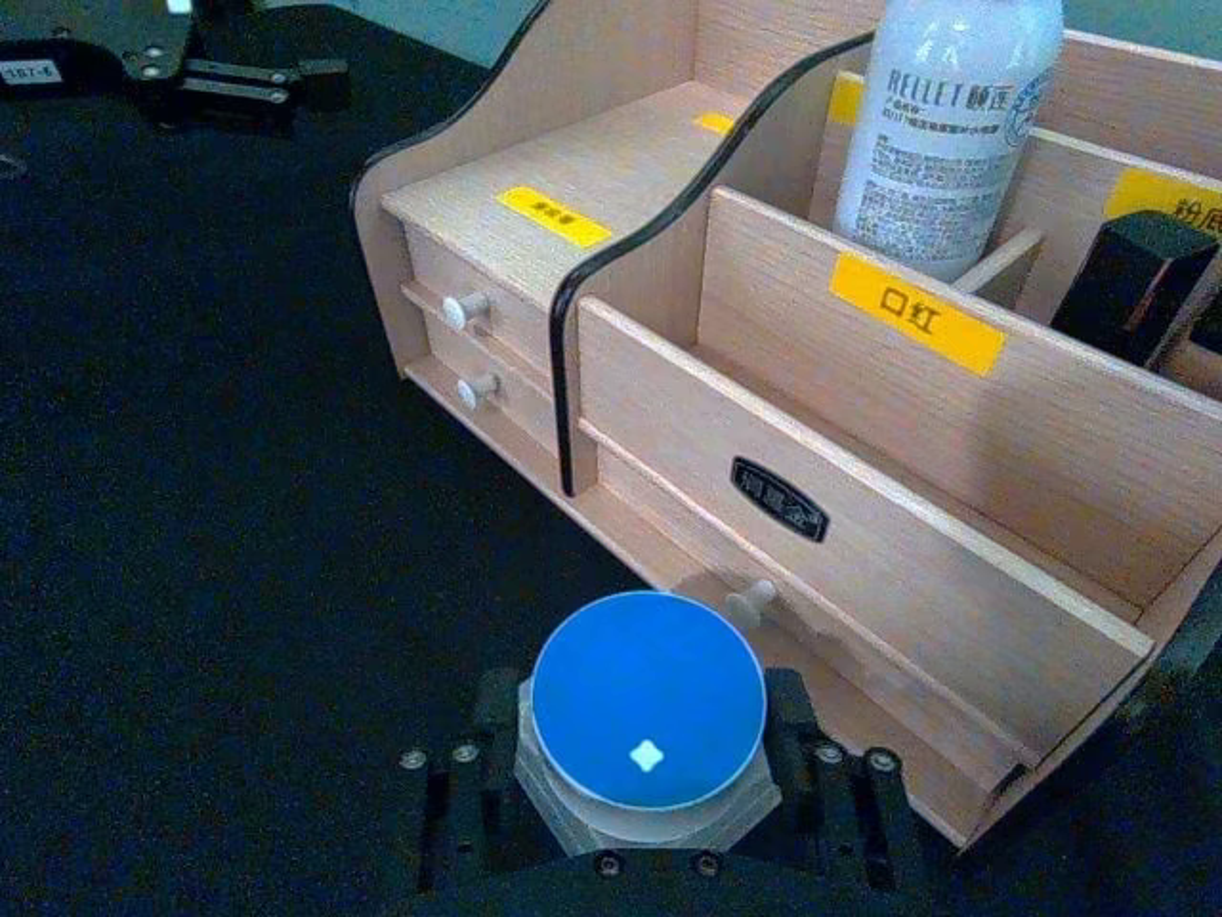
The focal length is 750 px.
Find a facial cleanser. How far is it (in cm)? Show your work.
Pixel: (949, 134)
Opposite edges: (860, 105), (1025, 147)
Size in the image = sqrt((1025 - 860)^2 + (147 - 105)^2) = 170 px
True size: about 4.3 cm
Distance = focal length * true size / size in the image = 750 * 4.3 / 170 = 19.0 cm
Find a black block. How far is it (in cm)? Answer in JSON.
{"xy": [1137, 277], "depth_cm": 17.9}
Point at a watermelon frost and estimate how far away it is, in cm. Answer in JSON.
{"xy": [648, 709], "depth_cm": 16.7}
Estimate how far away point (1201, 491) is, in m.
0.169
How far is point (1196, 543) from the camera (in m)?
0.175
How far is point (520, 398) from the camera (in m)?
0.287
